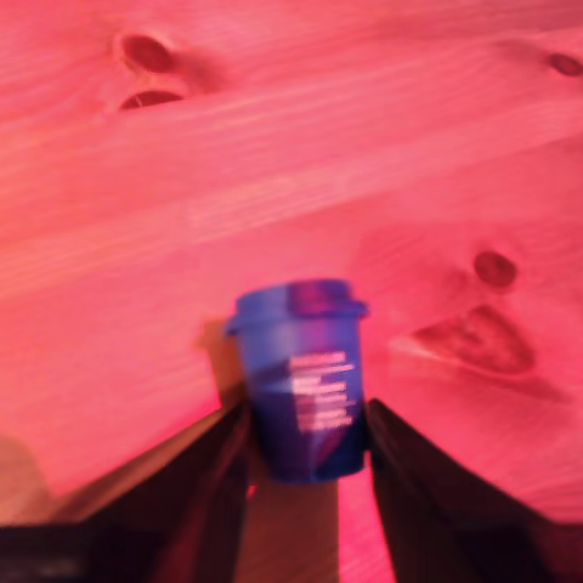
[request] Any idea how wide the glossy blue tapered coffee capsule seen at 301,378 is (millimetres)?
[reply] 27 millimetres
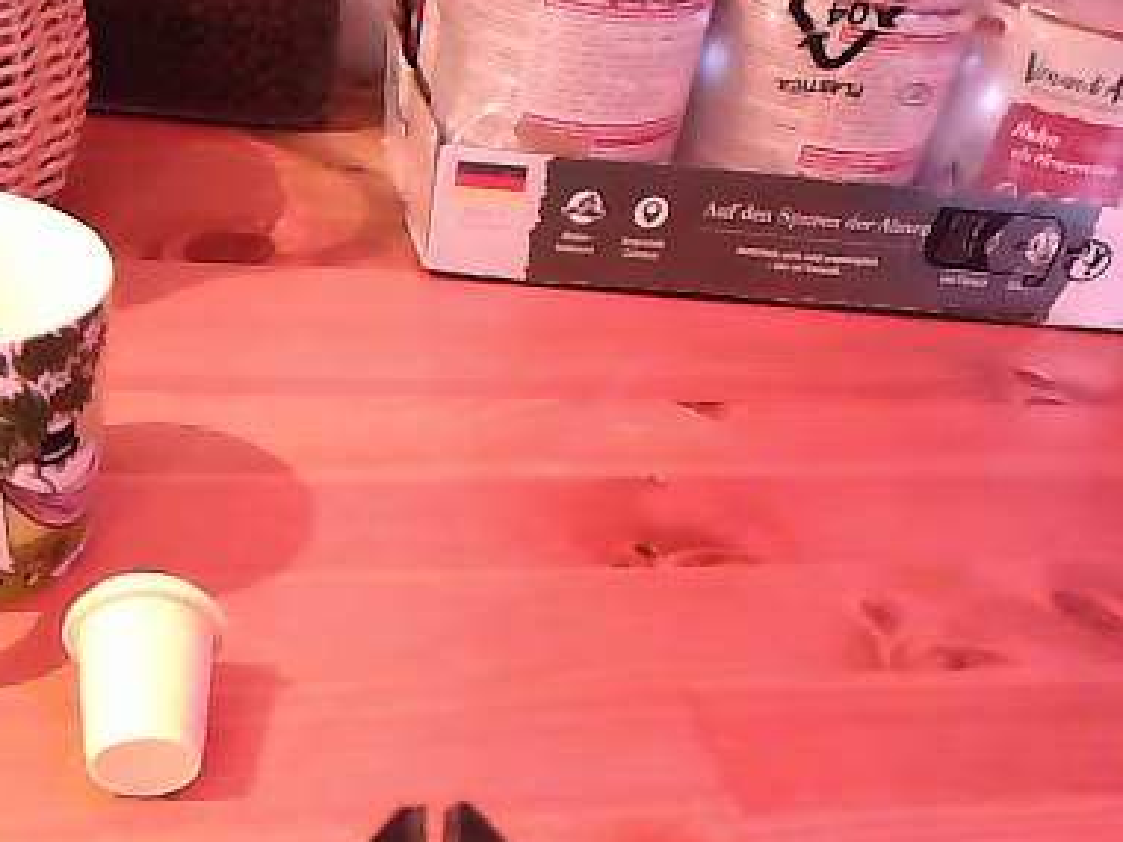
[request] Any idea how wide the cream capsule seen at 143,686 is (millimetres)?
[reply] 27 millimetres
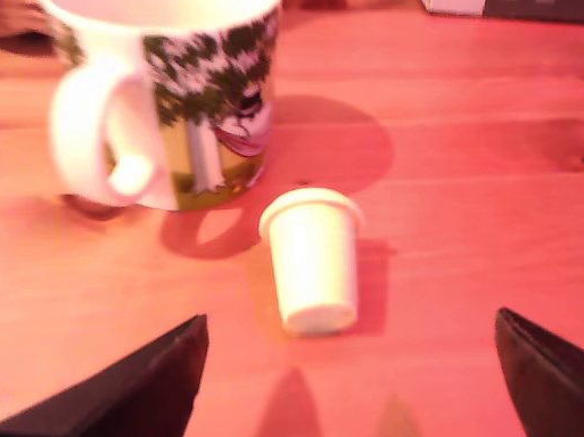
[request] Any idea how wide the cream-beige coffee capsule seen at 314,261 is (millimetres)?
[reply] 27 millimetres
